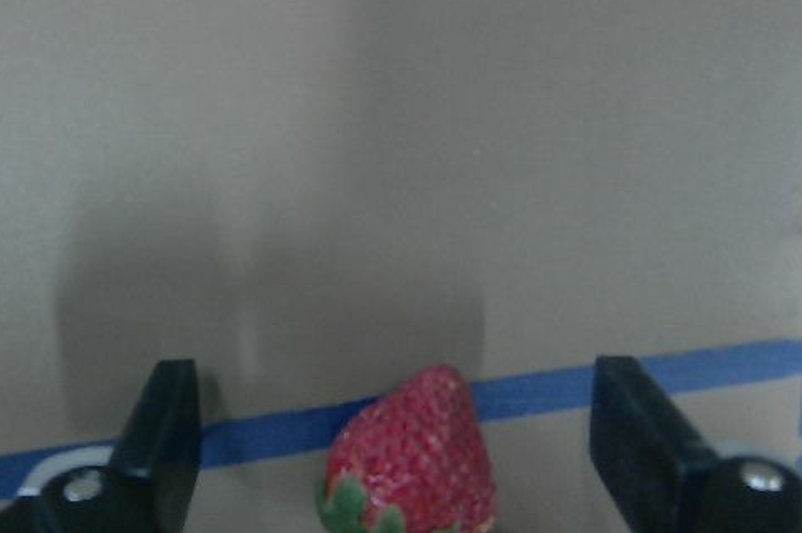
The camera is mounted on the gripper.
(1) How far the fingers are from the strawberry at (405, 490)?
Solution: I estimate 2.8 centimetres.
